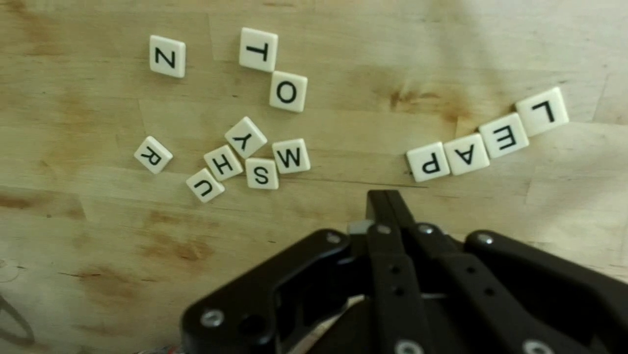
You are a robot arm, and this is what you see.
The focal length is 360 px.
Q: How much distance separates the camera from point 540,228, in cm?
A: 20
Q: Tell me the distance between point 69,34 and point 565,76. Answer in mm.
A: 260
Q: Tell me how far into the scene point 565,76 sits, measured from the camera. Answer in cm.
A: 17
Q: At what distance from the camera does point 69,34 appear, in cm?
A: 20
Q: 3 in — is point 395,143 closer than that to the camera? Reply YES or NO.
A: NO
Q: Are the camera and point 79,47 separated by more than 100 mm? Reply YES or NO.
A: YES
